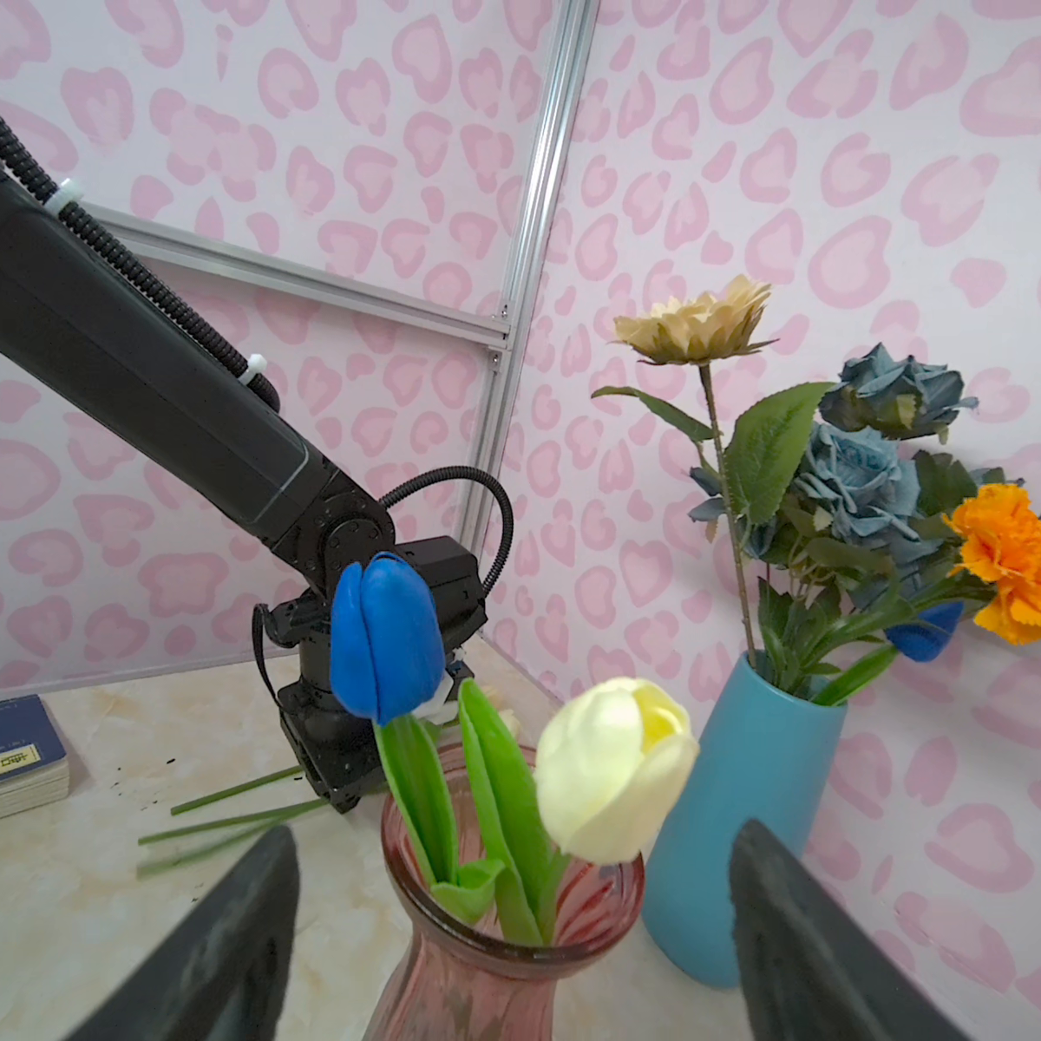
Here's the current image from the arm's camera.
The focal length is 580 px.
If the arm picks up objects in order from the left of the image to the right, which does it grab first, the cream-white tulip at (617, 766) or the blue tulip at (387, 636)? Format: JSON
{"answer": "the blue tulip"}
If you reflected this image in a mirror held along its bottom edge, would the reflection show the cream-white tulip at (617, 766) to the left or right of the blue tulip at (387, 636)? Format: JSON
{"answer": "right"}
